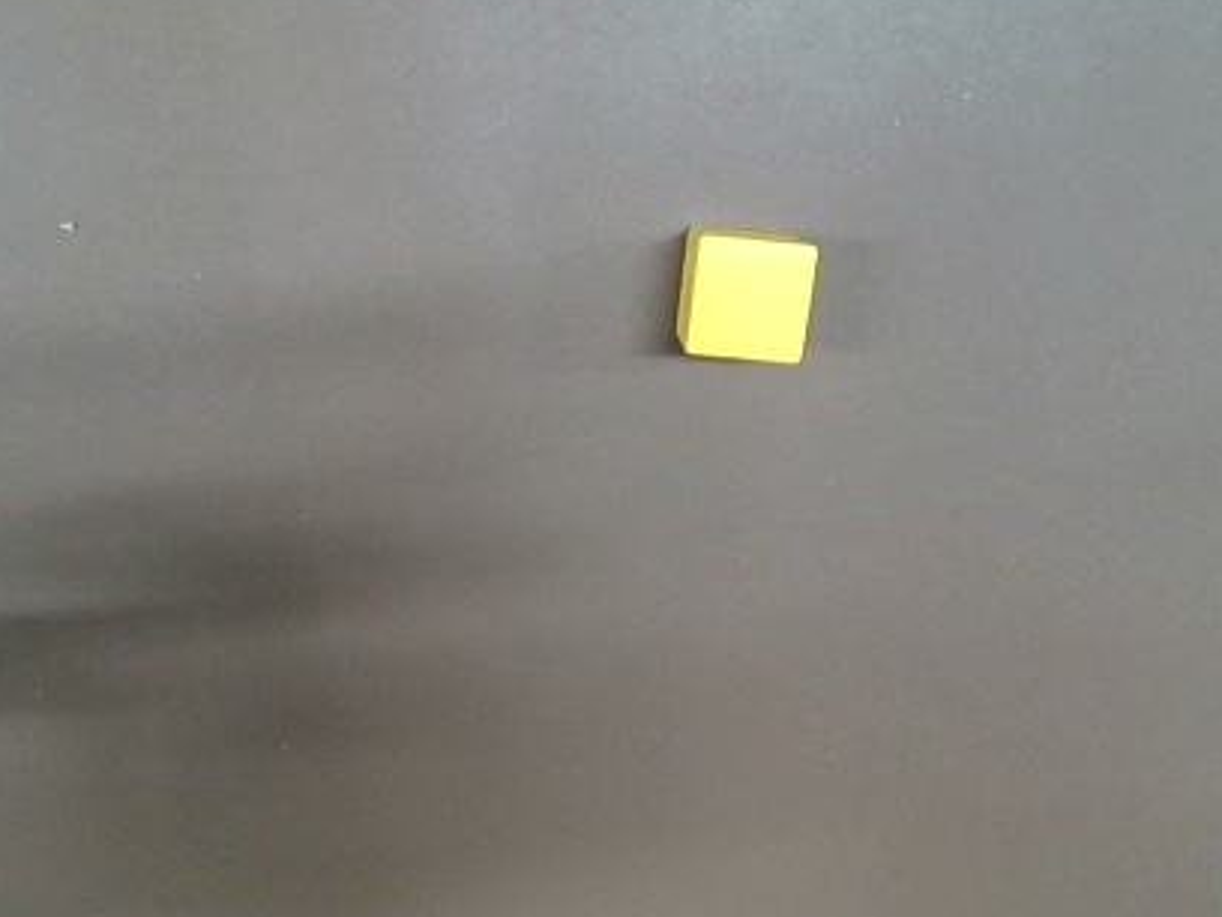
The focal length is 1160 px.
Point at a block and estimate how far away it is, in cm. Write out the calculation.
Pixel: (747, 298)
Endpoints: (678, 290), (812, 305)
Span in the image = sqrt((812 - 678)**2 + (305 - 290)**2) = 135 px
Physical span ~ 5.6 cm
Depth = focal length * physical span / span in the image = 1160 * 5.6 / 135 = 48.1 cm
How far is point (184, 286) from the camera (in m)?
0.522
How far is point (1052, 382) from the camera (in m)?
0.535
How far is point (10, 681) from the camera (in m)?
0.589
